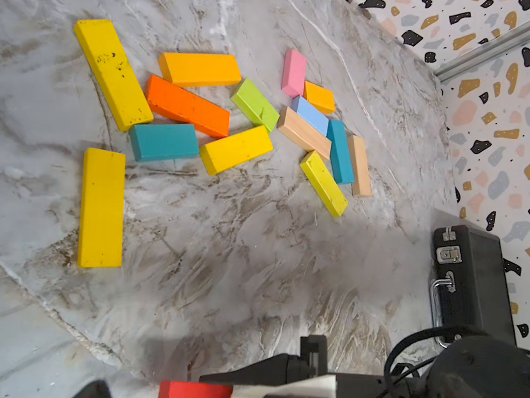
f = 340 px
[request] For a 5 centimetres opening, is the yellow block near [95, 32] narrow enough? Answer yes or no.
[reply] yes
[request] Order the yellow block near [95, 32] and the long yellow bar near [317, 173] by distance to the camera: which is closest?
[reply] the yellow block
